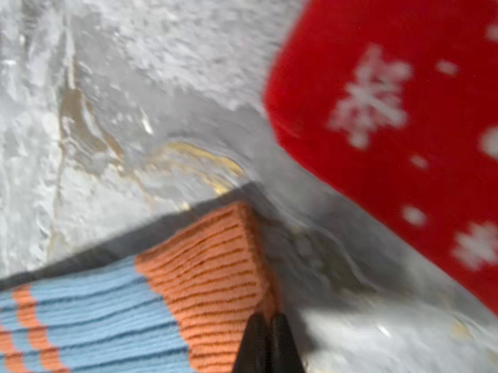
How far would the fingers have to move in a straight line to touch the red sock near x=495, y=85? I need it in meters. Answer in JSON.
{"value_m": 0.089}
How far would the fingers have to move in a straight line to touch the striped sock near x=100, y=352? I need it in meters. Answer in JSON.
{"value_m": 0.079}
